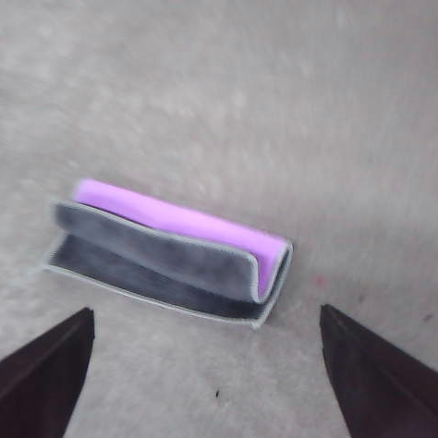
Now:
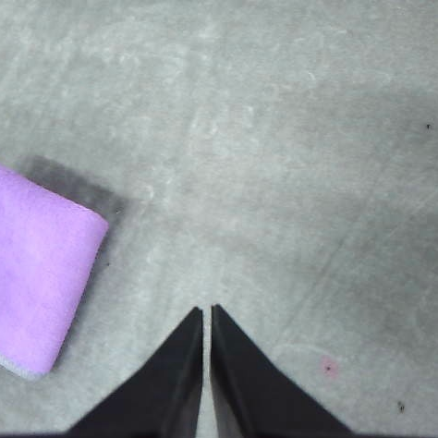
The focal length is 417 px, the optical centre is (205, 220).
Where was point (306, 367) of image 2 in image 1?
[305, 282]
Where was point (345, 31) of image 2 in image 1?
[323, 104]
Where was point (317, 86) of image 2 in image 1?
[307, 132]
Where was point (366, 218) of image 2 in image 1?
[338, 203]
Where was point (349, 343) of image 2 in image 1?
[330, 268]
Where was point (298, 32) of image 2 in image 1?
[295, 102]
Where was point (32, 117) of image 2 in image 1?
[111, 141]
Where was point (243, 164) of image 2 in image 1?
[263, 173]
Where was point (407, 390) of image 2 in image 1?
[362, 290]
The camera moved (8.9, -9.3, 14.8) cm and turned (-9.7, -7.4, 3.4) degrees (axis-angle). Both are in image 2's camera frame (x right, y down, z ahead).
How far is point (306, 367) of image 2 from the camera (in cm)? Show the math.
Match in image 1: (305, 282)
Lens distortion: small
With the camera's turn undone = (305, 282) rotated by (9.7, 7.4, -3.4) degrees = (364, 204)
Disparity in y = 204 - 367 = -163 px
Pixels from centre = 204 - 220 = -16 px
Depth = (focal length · move down - pixels from centre · move ahead) / disparity = (417 · (-9.3) - (-16) · 14.8) / (-163) = (-3878.1 - (-236.8)) / (-163) = -3641.3 / (-163) = 22.3 cm
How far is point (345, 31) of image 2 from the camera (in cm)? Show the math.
Match in image 1: (323, 104)
Lens distortion: small
With the camera's turn undone = (323, 104) rotated by (9.7, 7.4, -3.4) degrees = (384, 6)
Disparity in x = 384 - 345 = 39 px
Pixels from centre = 384 - 205 = 179 px
Depth = (focal length · move right - pixels from centre · move ahead) / disparity = (417 · 8.9 - 179 · 14.8) / 39 = (3711.3 - 2649.2) / 39 = 1062.1 / 39 = 27.2 cm
